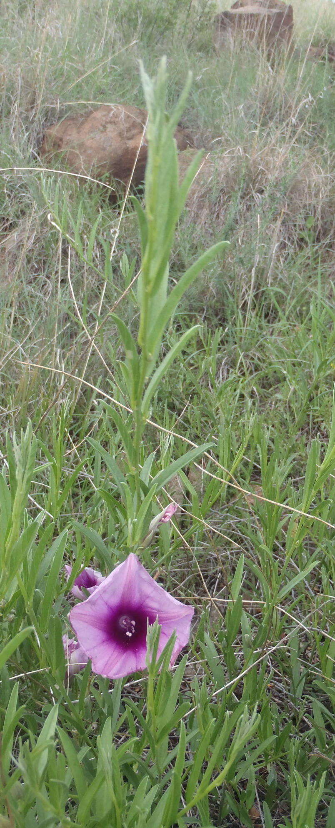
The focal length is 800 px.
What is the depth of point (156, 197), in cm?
33.5
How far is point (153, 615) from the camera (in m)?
0.500
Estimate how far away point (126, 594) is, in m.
0.486
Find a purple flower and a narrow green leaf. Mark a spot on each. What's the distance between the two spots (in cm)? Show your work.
Purple flower: at (127, 621), depth ≈ 50.7 cm
Narrow green leaf: at (181, 291), depth ≈ 36.8 cm
Offset across the image ≈ 19.2 cm
Depth offset = 50.7 − 36.8 = 13.9 cm
Straight-line distance = √(offset across the image² + depth offset²) = √(19.2² + 13.9²) = 23.7 cm
